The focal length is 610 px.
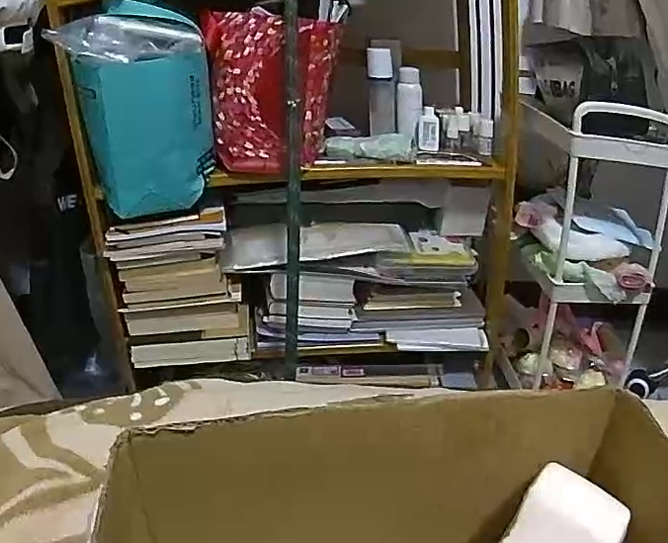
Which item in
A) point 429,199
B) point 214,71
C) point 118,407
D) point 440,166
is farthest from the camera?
point 429,199

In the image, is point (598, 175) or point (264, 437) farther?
point (598, 175)

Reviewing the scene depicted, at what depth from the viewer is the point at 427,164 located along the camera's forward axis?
969 millimetres

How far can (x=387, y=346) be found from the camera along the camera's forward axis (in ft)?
3.536

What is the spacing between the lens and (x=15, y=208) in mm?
923

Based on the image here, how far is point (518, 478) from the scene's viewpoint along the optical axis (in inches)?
11.10

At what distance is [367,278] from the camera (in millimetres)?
1035

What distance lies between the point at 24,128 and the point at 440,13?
0.784 m

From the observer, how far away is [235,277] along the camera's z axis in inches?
39.95

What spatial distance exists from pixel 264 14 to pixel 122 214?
0.373 metres

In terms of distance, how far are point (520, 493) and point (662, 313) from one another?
1.332m

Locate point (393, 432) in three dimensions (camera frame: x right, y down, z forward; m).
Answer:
(0.027, 0.068, 0.259)

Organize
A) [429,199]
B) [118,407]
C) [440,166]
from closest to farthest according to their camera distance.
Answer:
[118,407], [440,166], [429,199]

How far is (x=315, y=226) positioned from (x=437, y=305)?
0.261m

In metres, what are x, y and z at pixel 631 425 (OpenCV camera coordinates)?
(0.146, 0.063, 0.262)

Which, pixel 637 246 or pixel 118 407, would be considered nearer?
pixel 118 407

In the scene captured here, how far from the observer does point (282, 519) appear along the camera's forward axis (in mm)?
267

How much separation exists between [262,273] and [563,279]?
49.9cm

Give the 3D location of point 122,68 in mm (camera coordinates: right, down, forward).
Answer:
(-265, -284, 758)

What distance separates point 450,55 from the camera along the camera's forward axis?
1.109 meters

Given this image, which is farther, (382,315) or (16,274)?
(382,315)

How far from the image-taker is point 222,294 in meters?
0.987

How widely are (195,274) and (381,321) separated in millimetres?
342
